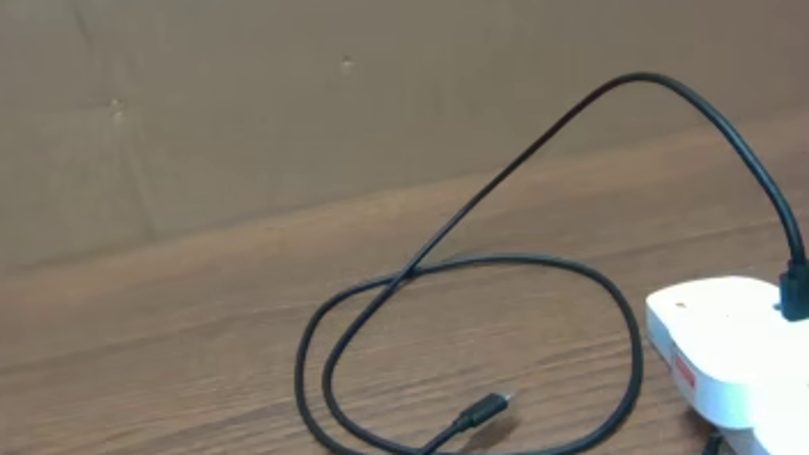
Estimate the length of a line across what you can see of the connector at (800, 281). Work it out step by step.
True size ≈ 2.3 cm
Edges: (800, 260), (800, 318)
Size in pixels = 318 − 260 = 58 px
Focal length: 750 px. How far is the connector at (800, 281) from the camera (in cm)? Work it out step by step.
Depth = focal length × true size / size in pixels = 750 × 2.3 / 58 = 29.7 cm
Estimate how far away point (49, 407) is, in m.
0.46
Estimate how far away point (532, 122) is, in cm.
61.0
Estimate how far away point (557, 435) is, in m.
0.34
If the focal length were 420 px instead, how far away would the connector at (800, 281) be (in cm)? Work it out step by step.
Depth = focal length × true size / size in pixels = 420 × 2.3 / 58 = 16.7 cm
